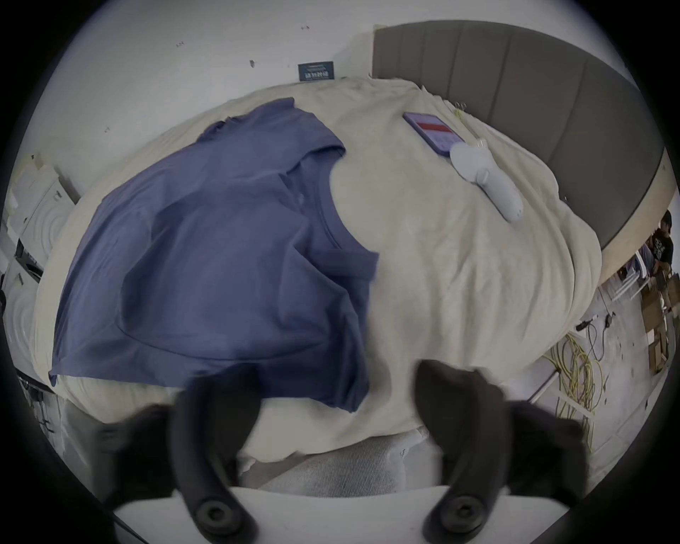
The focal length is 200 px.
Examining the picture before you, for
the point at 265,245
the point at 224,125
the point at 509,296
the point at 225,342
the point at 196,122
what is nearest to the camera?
the point at 509,296

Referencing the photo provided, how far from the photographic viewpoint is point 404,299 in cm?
13.8

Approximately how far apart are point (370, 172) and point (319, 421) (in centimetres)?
23.9

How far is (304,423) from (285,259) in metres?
0.153

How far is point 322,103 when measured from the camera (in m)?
0.363

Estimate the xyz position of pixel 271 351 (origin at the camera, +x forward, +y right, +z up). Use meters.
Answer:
(0.164, -0.061, -0.070)

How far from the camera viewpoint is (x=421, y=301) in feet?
0.446

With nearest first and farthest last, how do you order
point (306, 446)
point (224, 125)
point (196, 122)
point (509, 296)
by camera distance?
point (306, 446)
point (509, 296)
point (224, 125)
point (196, 122)

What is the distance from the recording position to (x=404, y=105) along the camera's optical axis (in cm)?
33.1

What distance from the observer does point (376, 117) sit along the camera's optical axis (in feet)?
0.966

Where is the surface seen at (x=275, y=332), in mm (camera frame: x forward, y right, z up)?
(168, -57, -53)

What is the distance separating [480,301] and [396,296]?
0.227 feet

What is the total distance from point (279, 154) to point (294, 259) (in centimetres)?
14.7

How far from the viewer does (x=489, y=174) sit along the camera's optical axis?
0.609 feet

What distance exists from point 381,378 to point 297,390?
2.13 inches

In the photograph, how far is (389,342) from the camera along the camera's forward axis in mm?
125

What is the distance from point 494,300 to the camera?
0.130 m

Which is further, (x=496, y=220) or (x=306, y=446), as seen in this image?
(x=496, y=220)

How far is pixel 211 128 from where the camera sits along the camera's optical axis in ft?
0.913

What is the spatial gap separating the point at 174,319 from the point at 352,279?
20.6 cm

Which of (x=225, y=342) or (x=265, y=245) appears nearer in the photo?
(x=225, y=342)

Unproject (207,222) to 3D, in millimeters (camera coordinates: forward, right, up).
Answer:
(181, -142, 54)
